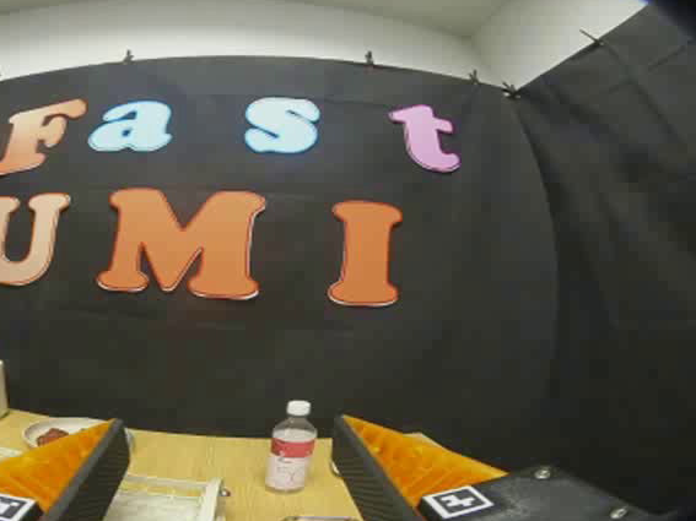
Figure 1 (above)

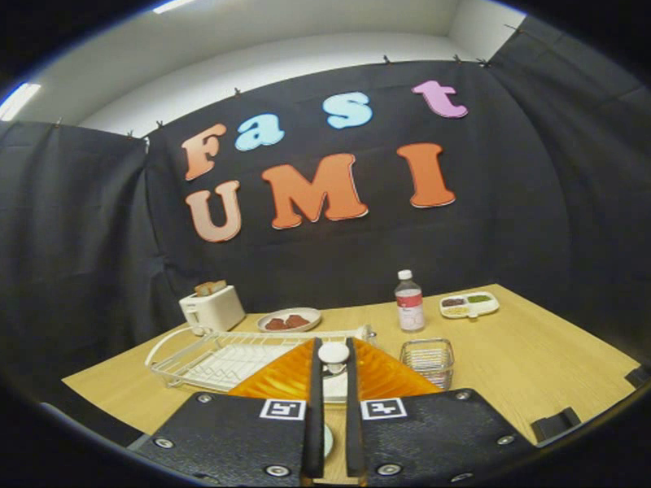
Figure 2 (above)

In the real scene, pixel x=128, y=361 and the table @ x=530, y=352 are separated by 102 cm, point to point.
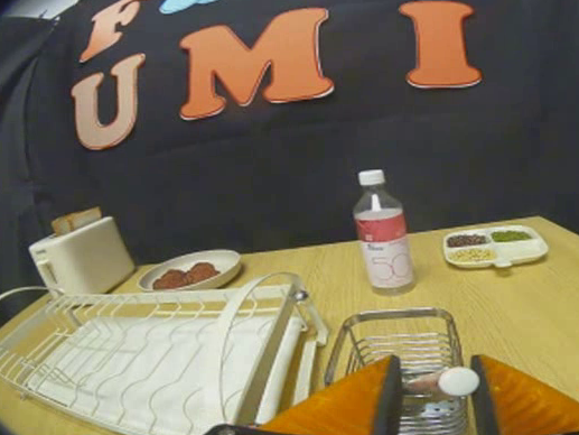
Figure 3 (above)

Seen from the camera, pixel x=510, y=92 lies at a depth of 61 cm.
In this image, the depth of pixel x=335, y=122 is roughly 71 cm.
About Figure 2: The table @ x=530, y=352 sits 34 cm from the camera.
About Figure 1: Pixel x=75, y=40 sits 101 cm from the camera.
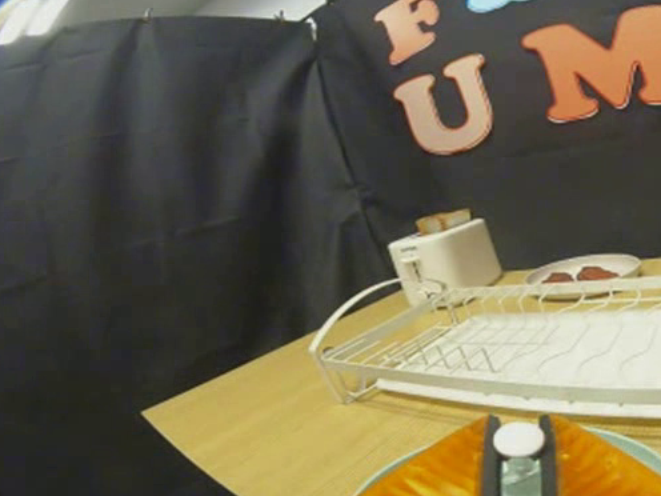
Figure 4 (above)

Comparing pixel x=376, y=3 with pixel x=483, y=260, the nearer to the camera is pixel x=483, y=260.
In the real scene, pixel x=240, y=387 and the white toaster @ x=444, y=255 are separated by 44 cm, point to point.
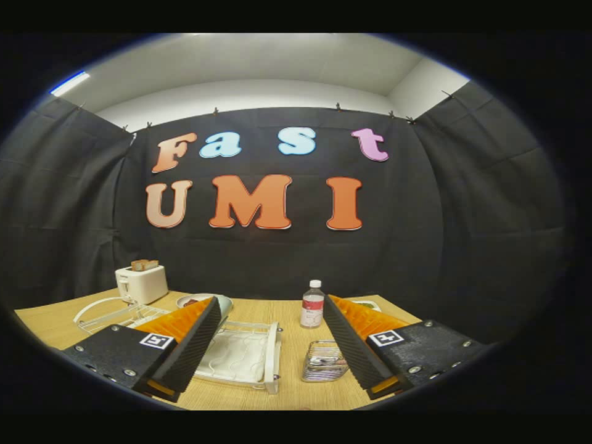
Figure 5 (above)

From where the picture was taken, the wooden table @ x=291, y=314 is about 61 cm away.
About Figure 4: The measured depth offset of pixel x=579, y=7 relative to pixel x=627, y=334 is 27 cm.
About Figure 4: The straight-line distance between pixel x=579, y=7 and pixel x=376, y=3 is 59 cm.
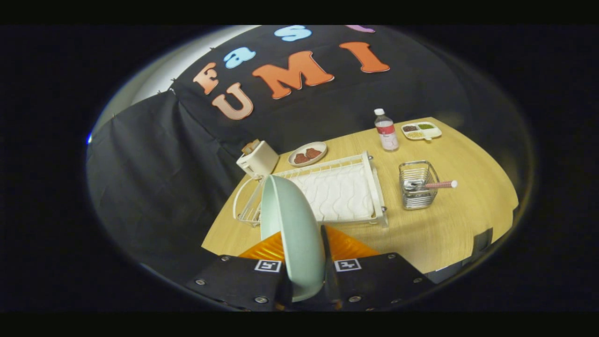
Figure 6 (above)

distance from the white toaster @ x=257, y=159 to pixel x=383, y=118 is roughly 55 cm
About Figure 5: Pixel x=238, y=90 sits 104 cm from the camera.
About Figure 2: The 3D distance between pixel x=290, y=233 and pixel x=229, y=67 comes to 115 cm.
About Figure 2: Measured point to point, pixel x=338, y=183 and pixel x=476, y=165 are 49 cm apart.
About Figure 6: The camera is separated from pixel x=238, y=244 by 47 cm.
